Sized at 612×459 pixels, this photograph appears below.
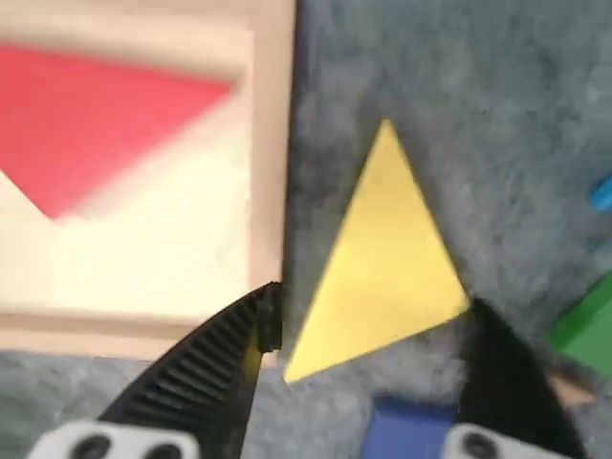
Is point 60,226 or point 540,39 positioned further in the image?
point 60,226

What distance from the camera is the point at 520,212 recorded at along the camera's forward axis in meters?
0.140

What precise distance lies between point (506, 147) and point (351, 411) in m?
0.119

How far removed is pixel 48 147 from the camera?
0.128 m

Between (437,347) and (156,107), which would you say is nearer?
(156,107)

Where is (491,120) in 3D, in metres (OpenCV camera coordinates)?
(0.056, -0.031, 0.128)

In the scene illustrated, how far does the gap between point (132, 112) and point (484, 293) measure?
0.129 metres

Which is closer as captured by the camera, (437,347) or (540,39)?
(540,39)

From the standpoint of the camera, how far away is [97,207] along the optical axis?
0.147 metres

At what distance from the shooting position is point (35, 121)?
0.125 meters

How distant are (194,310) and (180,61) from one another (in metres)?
0.086

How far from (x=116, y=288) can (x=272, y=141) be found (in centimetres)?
8.3

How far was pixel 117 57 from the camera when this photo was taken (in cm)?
12.5

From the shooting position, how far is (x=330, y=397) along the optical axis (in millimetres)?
178

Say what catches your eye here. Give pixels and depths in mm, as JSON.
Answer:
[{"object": "yellow triangle", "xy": [382, 268], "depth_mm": 143}]

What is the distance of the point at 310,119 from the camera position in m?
0.131

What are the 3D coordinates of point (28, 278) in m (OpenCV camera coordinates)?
(-0.101, 0.020, 0.161)

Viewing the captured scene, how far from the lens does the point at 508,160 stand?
133 mm
